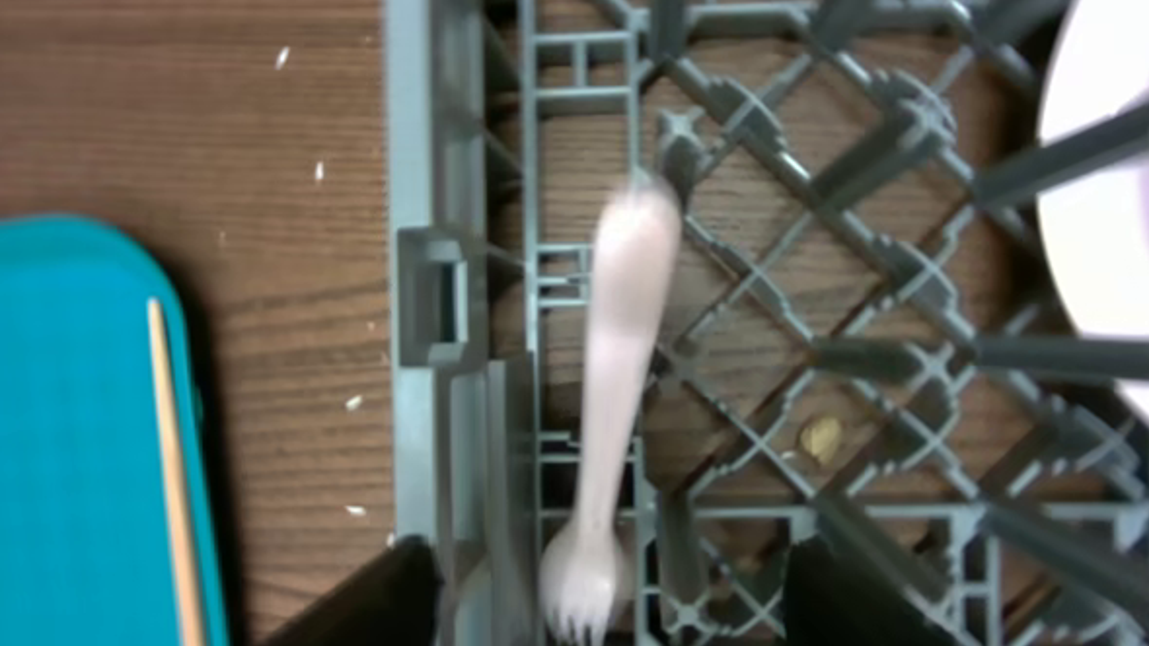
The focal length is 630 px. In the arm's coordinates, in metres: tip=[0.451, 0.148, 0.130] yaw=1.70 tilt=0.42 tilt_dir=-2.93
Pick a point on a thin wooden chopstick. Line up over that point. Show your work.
Thin wooden chopstick: pixel (162, 380)
Going straight down, the gripper lands at: (625, 442)
Error right in the image ≈ -0.165 m
Error up in the image ≈ 0.018 m
Image right, in the arm's axes = (cos(yaw), sin(yaw)) = (cos(1.70), sin(1.70)) = (-0.129, 0.992)
Image up, in the arm's axes = (-sin(yaw), cos(yaw)) = (-0.992, -0.129)
Move = error right * image right + error up * image up = -0.165 * (-0.129, 0.992) + 0.018 * (-0.992, -0.129) = (0.003, -0.166) m
New position = tip + move = (0.451, 0.148) + (0.003, -0.166) = (0.454, -0.018) m
Distance to move = sqrt(0.003^2 + (-0.166)^2) = 0.166 m
Lined up before moving (within 0.02 m)? 0.166 >= 0.02, so no
